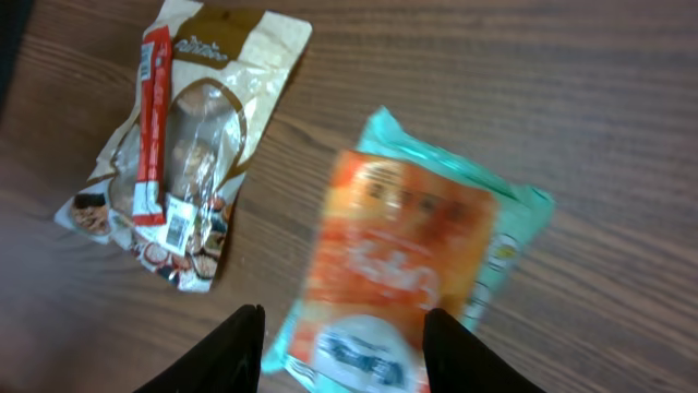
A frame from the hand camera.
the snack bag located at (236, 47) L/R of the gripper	Left
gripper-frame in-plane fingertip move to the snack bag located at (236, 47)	Left by 3.4 inches and up by 2.4 inches
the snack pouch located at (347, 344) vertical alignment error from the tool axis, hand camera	Down by 0.9 inches
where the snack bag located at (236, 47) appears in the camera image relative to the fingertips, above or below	Above
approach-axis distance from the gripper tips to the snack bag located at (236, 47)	8.8 inches
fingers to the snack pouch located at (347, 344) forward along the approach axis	0.6 inches
